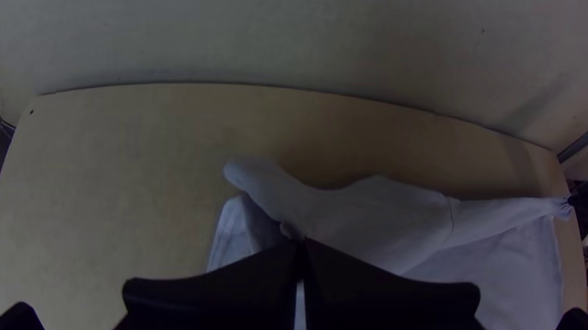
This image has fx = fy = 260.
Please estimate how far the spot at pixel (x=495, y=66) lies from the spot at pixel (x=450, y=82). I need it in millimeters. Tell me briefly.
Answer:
Looks like 81 mm.
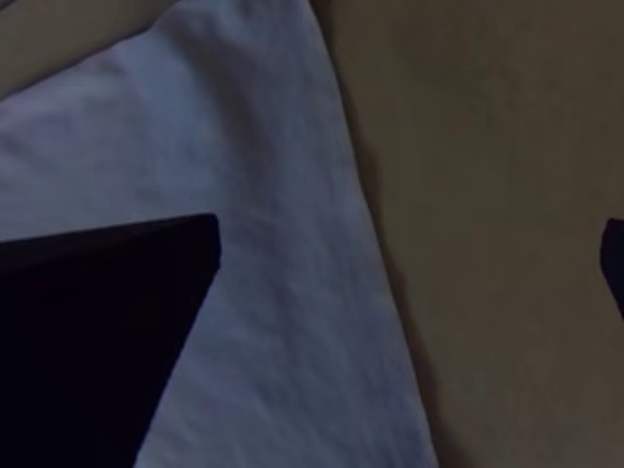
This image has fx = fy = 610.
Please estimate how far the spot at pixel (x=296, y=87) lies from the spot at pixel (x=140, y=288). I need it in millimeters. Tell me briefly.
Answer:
Looks like 194 mm.
